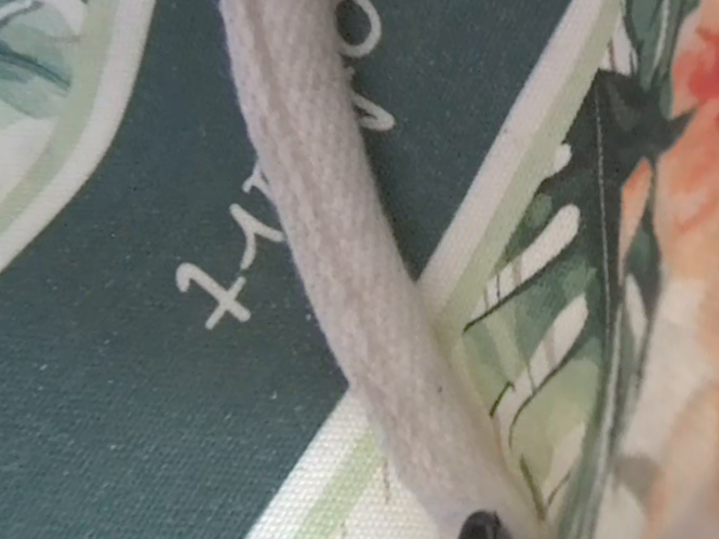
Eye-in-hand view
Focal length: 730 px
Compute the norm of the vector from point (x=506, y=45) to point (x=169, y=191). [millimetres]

69 millimeters.

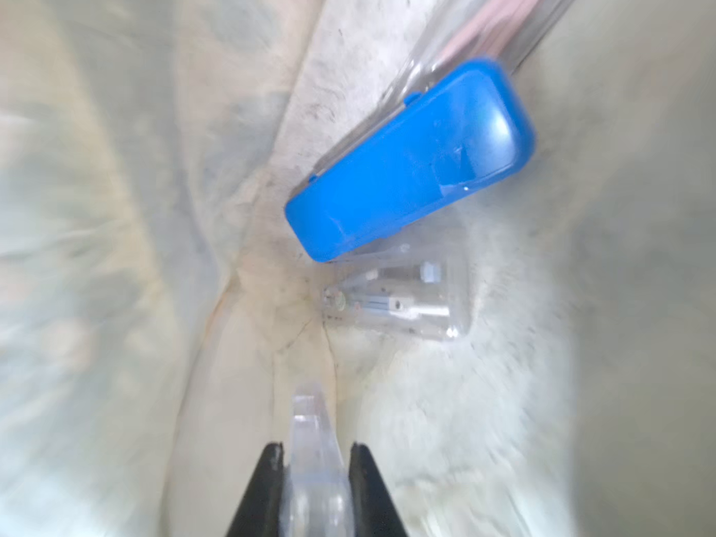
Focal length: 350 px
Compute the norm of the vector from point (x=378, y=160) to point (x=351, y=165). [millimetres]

14 millimeters.

